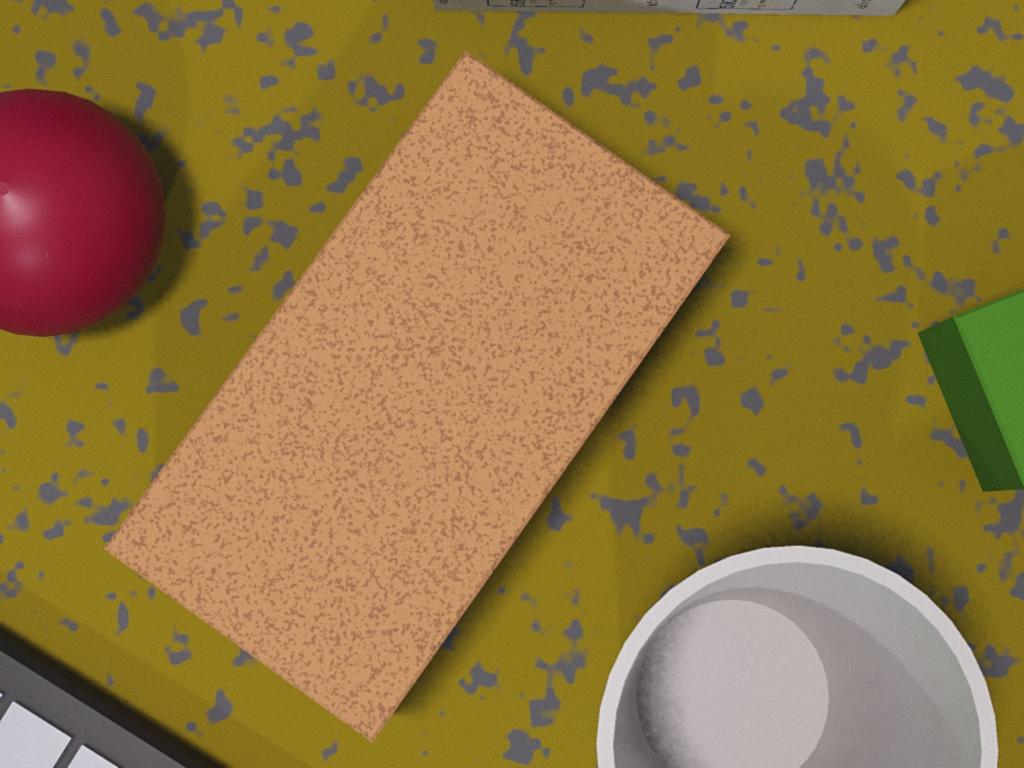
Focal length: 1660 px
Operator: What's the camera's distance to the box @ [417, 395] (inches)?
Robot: 14.0 in.
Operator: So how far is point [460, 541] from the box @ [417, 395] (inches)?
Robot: 1.3 in.
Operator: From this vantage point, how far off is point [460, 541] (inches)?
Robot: 13.9 in.
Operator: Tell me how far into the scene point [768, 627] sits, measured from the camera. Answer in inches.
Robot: 15.8 in.
